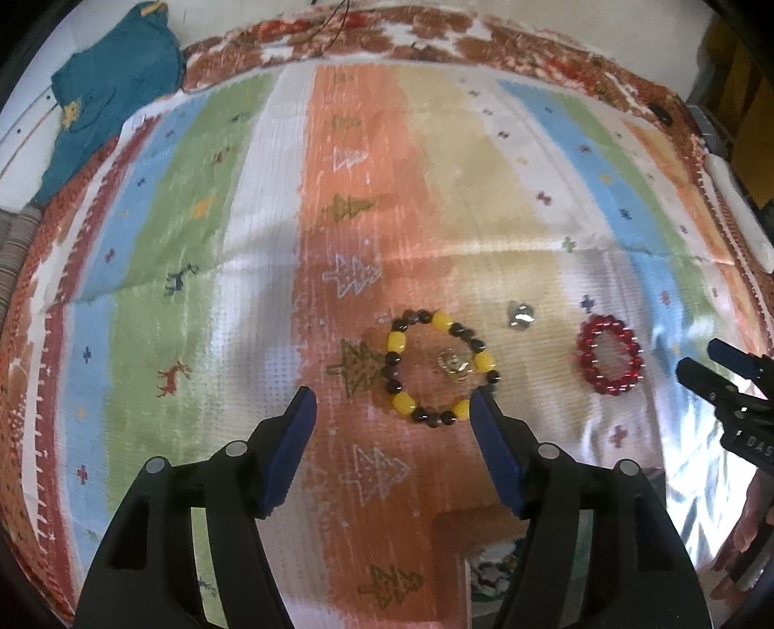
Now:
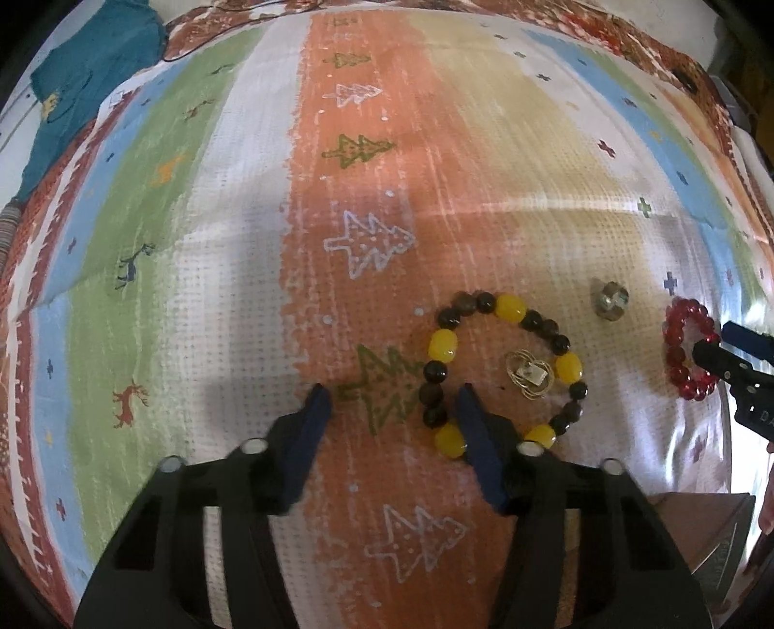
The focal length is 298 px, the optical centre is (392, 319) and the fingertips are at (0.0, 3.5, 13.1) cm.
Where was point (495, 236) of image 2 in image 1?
[436, 273]
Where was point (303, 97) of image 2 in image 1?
[308, 158]
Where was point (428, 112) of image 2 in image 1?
[400, 176]
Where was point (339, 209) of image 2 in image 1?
[333, 252]
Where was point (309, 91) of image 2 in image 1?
[312, 152]
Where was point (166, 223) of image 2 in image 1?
[207, 251]
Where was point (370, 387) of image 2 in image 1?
[347, 367]
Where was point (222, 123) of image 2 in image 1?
[246, 174]
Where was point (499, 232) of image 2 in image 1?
[439, 270]
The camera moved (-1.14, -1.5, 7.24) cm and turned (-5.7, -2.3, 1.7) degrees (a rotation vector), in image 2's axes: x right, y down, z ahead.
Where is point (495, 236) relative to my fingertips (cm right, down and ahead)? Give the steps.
In image 1: (436, 273)
Lens distortion: too large to triangulate
Depth by eye ≈ 13.8 cm
Right of the camera ≈ 5.1 cm
Down from the camera ≈ -4.1 cm
From the fingertips = (right, down, depth) - fingertips = (5.1, -4.1, 13.8) - (0.0, 3.5, 13.1) = (5.1, -7.6, 0.7) cm
Would closing now pinch that exact spot? no
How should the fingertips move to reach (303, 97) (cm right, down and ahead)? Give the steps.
In image 1: (308, 158)
Lens distortion: too large to triangulate
Depth by eye ≈ 17.0 cm
Right of the camera ≈ -6.7 cm
Down from the camera ≈ -16.6 cm
From the fingertips = (right, down, depth) - fingertips = (-6.7, -16.6, 17.0) - (0.0, 3.5, 13.1) = (-6.7, -20.1, 3.9) cm
Would closing now pinch that exact spot? no
